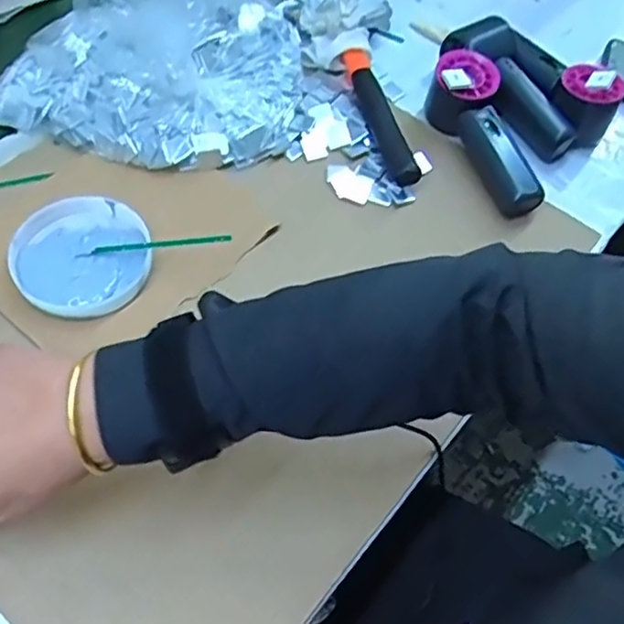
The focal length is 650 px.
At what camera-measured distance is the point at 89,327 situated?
479 mm

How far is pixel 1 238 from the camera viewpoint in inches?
19.87

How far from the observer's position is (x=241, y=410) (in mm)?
316

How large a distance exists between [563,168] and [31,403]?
0.487 meters

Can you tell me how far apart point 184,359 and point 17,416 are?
3.69 inches

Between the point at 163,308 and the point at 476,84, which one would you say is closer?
the point at 163,308

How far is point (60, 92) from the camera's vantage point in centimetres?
56.6

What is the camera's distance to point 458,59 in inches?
23.11

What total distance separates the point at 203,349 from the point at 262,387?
0.035m

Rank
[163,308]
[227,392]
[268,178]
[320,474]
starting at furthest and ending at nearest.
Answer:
[268,178] → [163,308] → [320,474] → [227,392]

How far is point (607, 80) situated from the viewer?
569 mm

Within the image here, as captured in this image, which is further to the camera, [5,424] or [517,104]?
[517,104]

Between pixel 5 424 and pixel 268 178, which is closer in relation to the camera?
pixel 5 424

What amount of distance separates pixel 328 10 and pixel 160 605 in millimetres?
537

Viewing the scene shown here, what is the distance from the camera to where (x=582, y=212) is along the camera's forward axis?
56.4 cm

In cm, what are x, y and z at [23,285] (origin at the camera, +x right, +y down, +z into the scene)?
(-21.1, -2.0, 47.2)

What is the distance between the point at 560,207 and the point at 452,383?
330mm

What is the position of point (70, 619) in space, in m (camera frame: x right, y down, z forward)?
(-0.142, 0.181, 0.380)

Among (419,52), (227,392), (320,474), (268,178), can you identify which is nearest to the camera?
(227,392)

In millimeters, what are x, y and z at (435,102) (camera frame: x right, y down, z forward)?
(113, -193, 592)

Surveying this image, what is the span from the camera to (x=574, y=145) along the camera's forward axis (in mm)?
586

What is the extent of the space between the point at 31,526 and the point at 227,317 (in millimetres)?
195

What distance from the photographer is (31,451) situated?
0.329 metres
